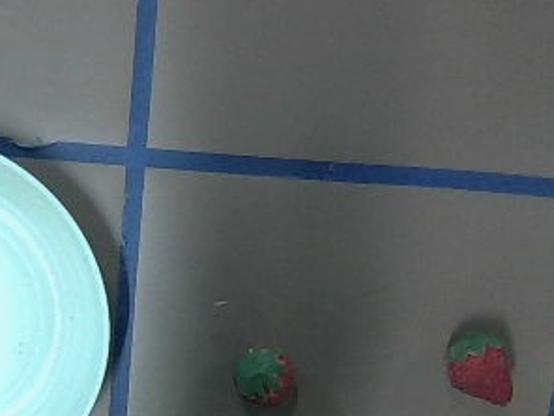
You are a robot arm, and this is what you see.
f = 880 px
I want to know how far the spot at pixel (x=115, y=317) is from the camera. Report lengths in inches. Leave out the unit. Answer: 17.9
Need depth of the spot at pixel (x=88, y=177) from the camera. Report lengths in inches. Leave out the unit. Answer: 17.4
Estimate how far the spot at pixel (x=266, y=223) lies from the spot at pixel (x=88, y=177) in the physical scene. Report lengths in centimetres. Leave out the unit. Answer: 9.4
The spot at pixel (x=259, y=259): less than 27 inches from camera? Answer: Yes
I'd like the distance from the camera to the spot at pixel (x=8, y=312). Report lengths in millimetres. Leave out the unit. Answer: 442
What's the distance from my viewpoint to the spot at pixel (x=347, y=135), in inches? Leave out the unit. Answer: 17.9
